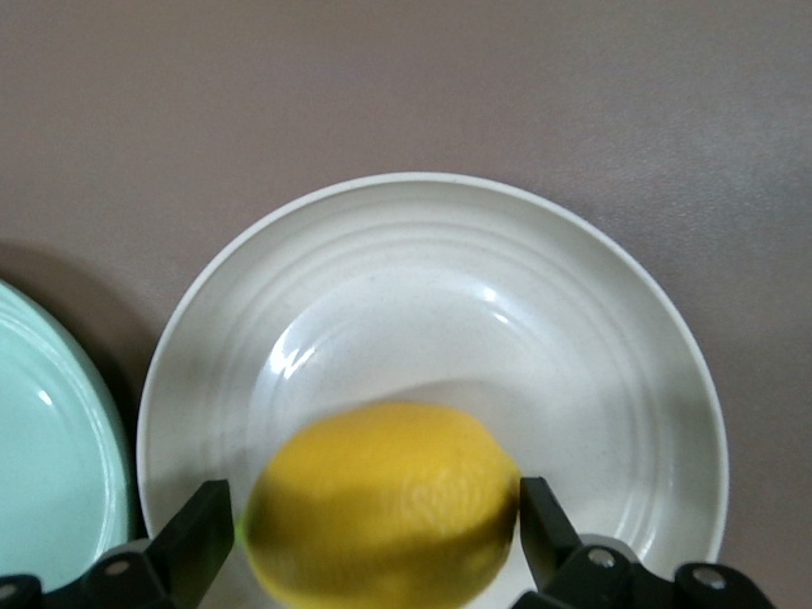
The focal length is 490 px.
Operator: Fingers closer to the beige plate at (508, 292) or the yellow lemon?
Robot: yellow lemon
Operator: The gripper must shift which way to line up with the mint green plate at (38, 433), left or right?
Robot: left
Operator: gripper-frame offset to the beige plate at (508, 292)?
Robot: Right 4.5 cm; up 6.3 cm; forward 1.3 cm.
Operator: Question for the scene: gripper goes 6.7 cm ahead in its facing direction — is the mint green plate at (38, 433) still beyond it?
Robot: Nope.
